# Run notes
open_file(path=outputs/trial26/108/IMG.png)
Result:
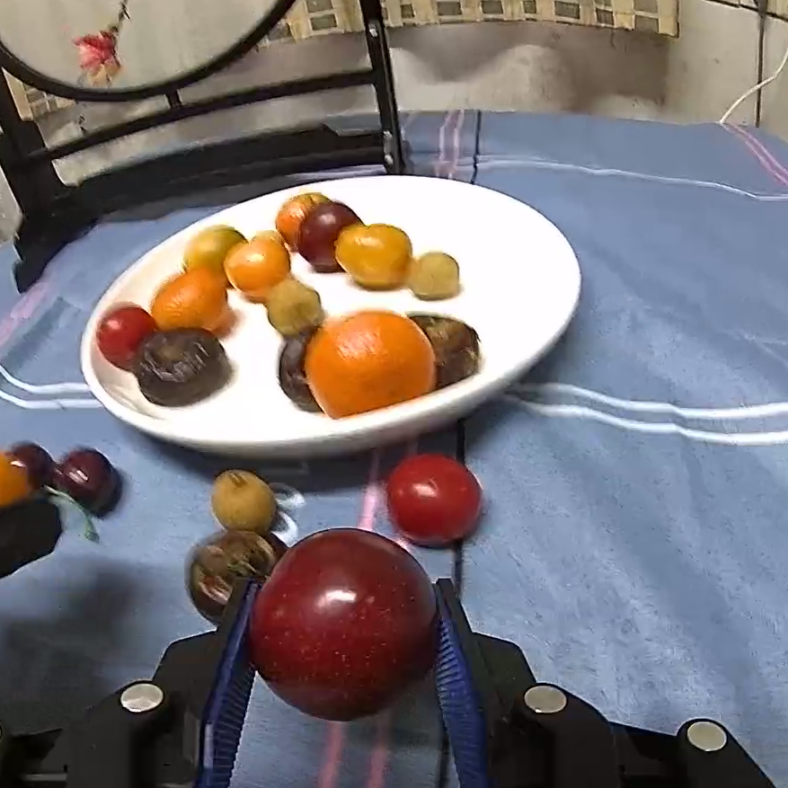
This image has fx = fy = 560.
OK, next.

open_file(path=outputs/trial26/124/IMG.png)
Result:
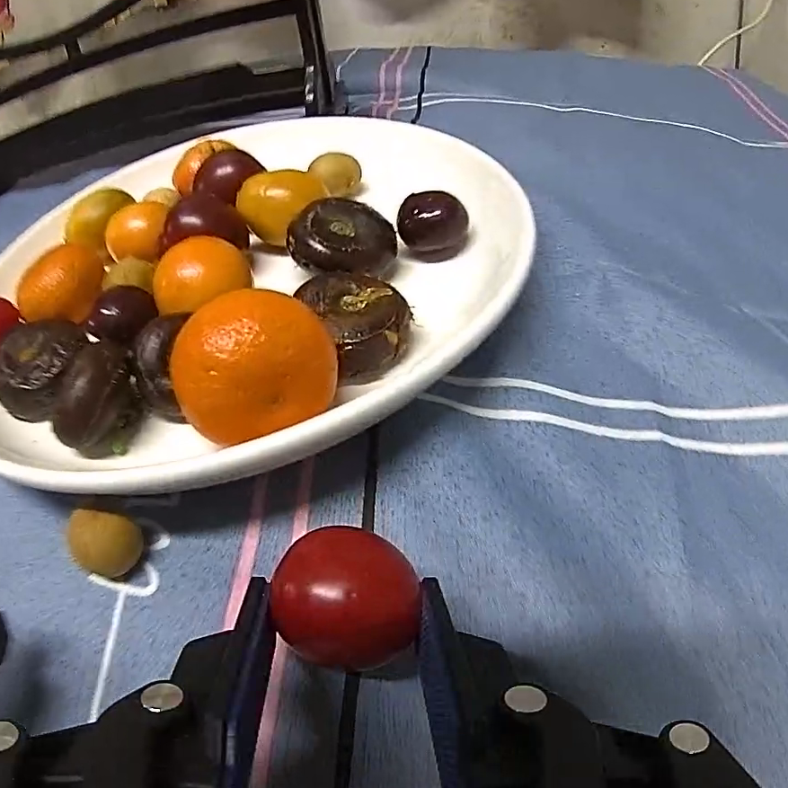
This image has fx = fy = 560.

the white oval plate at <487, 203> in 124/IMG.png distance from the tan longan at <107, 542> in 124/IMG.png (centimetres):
18.8
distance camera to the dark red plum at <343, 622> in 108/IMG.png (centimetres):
9.3
